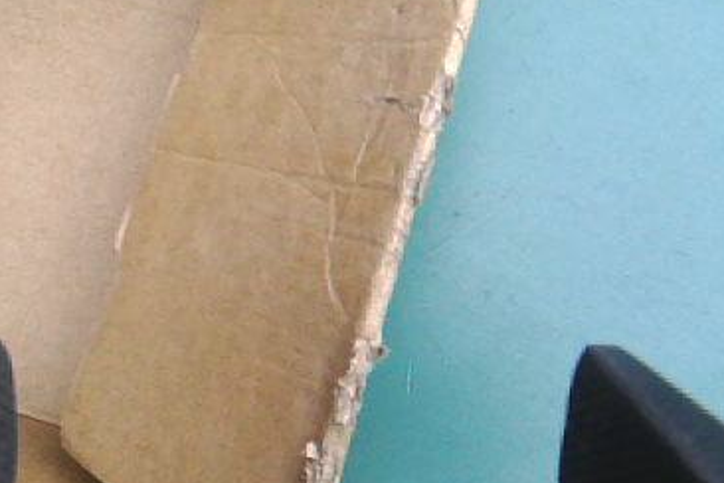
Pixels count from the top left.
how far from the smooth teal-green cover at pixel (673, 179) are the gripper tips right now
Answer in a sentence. That's about 24.3 centimeters.
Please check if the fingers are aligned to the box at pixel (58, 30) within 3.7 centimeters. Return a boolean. false
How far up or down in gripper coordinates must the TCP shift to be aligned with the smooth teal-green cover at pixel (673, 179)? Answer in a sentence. You'd move 5.1 centimeters down.
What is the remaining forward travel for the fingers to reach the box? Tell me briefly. 23.7 centimeters more.
